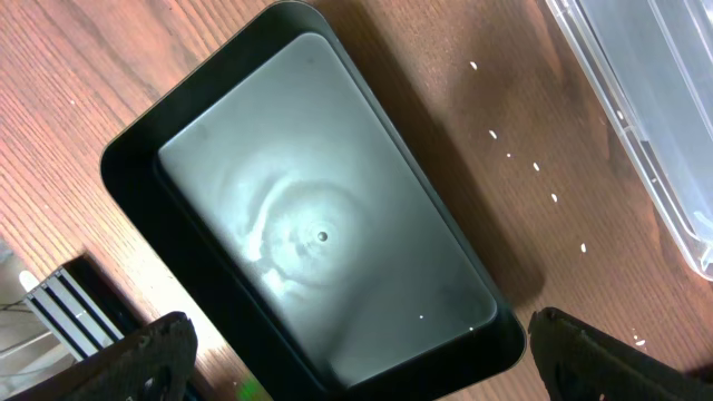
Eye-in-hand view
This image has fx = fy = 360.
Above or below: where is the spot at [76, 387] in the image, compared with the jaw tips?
Below.
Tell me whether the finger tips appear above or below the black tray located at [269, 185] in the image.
Below.
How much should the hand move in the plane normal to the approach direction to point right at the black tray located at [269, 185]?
6.7 centimeters to the left; 3.7 centimeters down.
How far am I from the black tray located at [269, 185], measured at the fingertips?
19.3 centimeters.
